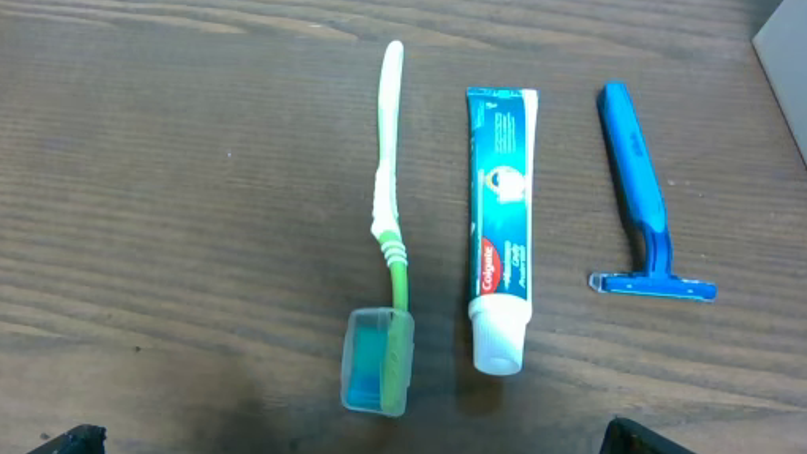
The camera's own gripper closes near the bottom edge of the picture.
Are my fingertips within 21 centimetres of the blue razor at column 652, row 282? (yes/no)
Yes.
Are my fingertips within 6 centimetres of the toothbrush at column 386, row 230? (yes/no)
No.
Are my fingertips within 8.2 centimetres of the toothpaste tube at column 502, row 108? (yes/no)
No.
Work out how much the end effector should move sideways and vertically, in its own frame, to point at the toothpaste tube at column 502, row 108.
7.3 centimetres right and 3.5 centimetres up.
